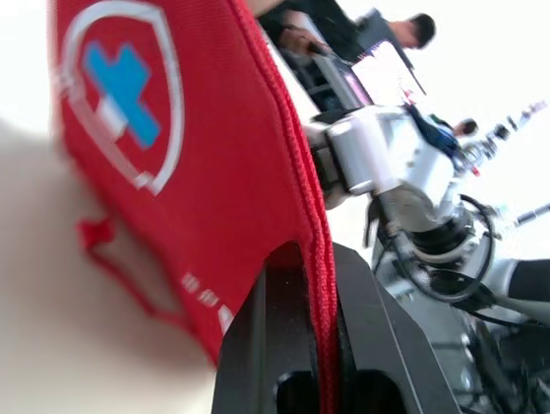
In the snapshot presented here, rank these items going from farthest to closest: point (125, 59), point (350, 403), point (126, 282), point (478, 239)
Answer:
point (478, 239) → point (126, 282) → point (125, 59) → point (350, 403)

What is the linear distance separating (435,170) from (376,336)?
248 mm

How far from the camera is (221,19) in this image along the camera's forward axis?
0.082 m

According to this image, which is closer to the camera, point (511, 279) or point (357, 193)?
point (357, 193)

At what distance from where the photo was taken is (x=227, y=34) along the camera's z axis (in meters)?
0.081

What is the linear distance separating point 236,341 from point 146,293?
17.7 centimetres

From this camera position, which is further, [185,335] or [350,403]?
[185,335]

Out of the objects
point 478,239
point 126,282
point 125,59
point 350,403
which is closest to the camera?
point 350,403

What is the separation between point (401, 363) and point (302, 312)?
17 millimetres

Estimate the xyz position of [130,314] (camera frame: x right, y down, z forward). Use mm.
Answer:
(-79, 59, 208)

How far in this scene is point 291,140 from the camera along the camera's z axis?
0.073 m

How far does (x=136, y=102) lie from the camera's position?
150mm

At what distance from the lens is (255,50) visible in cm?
7.6

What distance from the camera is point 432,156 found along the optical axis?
11.00 inches

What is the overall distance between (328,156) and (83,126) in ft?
0.466

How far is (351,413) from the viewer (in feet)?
0.192

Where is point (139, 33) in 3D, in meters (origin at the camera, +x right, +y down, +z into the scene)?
(-0.045, -0.057, 0.127)

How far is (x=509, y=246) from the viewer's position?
0.358 m

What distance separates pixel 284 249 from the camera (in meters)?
0.076

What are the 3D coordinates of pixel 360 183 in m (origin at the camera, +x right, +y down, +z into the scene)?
(0.054, -0.014, 0.243)

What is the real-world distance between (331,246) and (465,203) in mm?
300

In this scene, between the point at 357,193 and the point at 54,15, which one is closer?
the point at 54,15

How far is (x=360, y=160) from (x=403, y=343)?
0.191m
